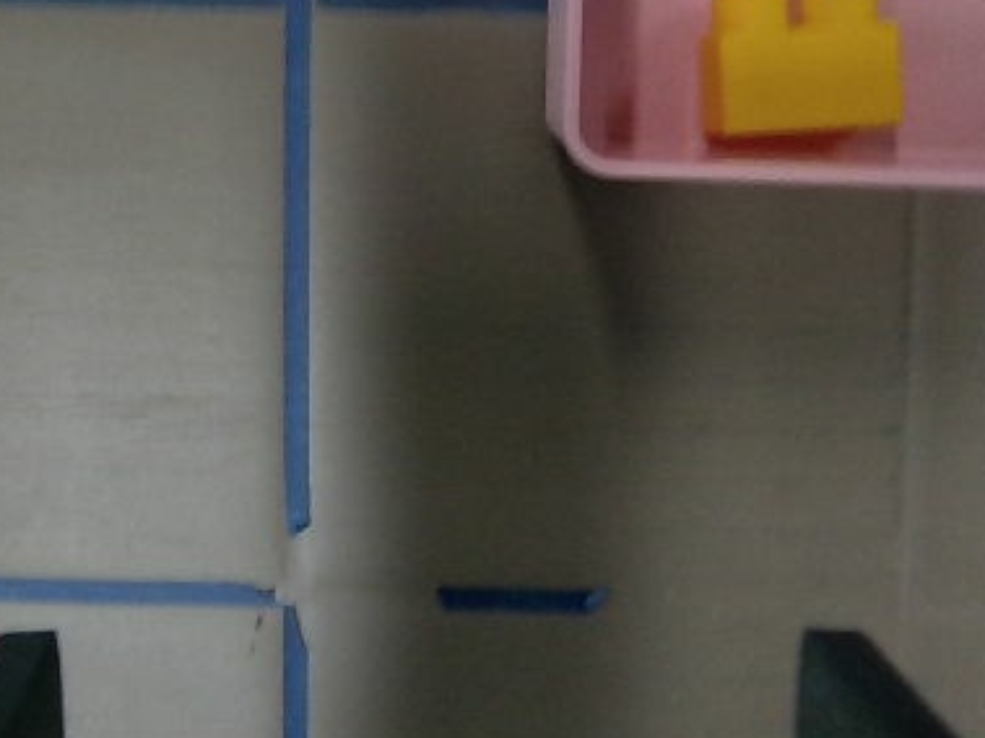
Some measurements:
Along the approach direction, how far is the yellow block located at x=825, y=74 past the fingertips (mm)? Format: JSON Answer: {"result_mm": 285}
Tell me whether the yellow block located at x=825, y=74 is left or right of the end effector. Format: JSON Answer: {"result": "right"}
